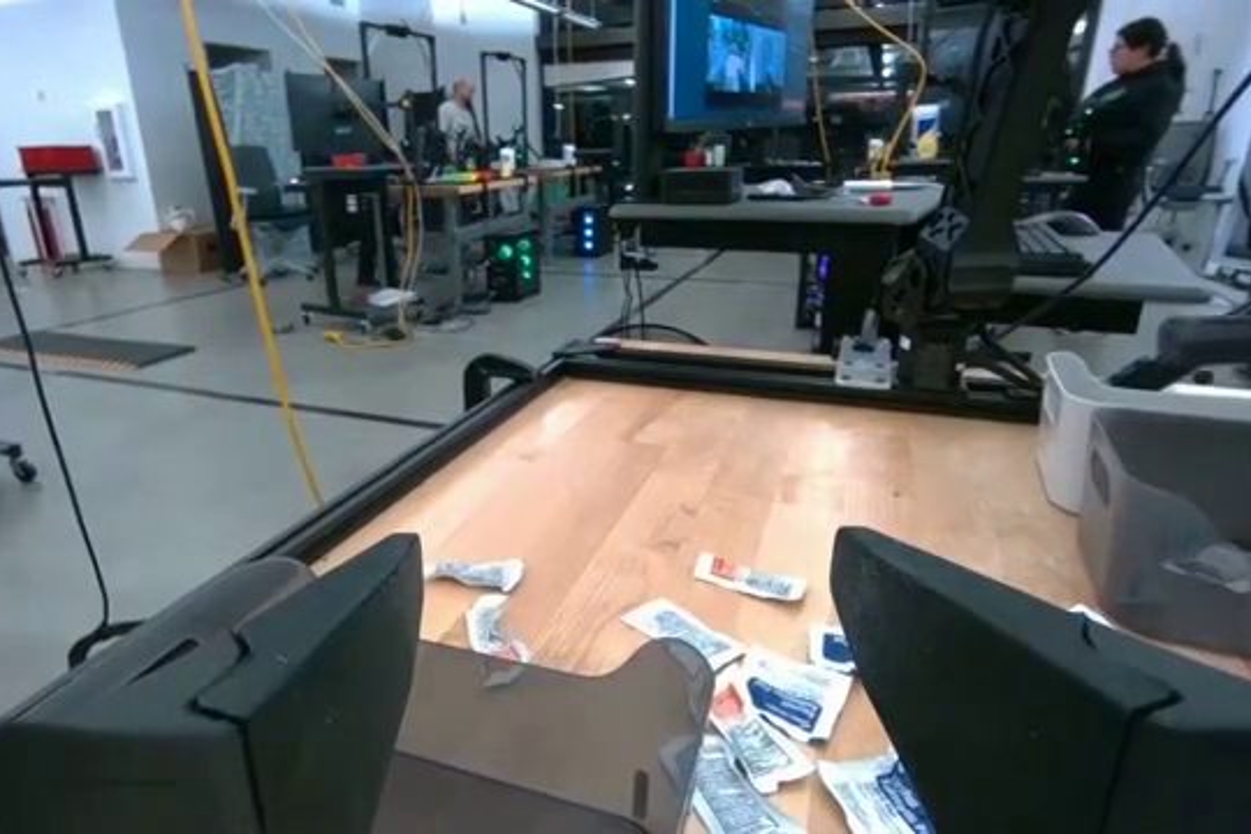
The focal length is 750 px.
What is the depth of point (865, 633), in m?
0.10
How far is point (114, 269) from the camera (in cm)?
579.7
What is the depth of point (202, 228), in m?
5.67
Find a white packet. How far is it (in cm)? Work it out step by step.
Location: (663, 622)
Endpoints: (638, 607), (732, 659)
Apparent span = sqrt((732 - 638)^2 + (659 - 607)^2) = 107 px
Physical span ≈ 5.8 cm
Depth = focal length * physical span / apparent span = 750 * 5.8 / 107 = 40.7 cm
